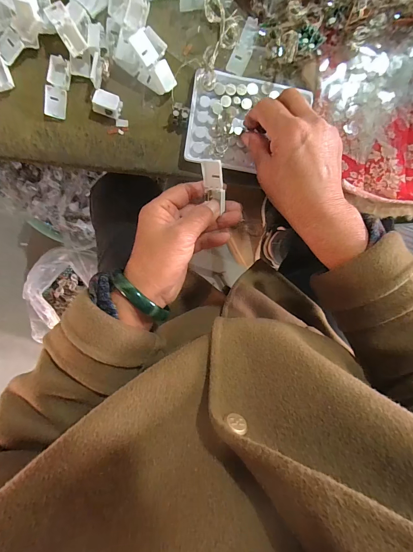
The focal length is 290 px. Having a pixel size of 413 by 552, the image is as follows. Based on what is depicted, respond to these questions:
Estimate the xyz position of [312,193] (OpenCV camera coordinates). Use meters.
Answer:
(0.092, -0.071, 0.251)

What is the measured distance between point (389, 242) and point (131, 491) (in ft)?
0.869

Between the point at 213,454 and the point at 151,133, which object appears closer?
the point at 213,454

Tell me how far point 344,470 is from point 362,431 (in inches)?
0.92

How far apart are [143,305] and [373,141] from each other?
306mm

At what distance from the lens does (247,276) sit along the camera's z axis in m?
0.456

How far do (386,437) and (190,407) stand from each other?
12.0cm

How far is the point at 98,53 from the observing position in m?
0.282

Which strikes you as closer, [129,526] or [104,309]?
[129,526]

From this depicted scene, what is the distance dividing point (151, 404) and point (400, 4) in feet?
1.393

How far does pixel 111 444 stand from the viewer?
0.580 ft

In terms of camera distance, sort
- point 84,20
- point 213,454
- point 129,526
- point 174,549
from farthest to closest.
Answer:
1. point 84,20
2. point 213,454
3. point 129,526
4. point 174,549

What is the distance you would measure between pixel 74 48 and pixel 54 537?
382mm

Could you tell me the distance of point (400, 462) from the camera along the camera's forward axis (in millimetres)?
151

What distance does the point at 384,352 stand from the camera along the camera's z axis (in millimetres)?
262

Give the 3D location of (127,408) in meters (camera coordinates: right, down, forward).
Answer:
(-0.052, 0.088, 0.192)

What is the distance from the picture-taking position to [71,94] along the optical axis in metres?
0.297

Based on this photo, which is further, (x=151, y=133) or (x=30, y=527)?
(x=151, y=133)

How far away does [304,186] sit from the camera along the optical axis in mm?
251

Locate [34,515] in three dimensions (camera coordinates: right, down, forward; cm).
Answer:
(-8.7, 12.1, 14.6)

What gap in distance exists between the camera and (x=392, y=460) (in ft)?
0.503

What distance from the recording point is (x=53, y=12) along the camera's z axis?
27.6 cm

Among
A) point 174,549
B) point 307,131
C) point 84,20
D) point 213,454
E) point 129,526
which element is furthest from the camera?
point 84,20
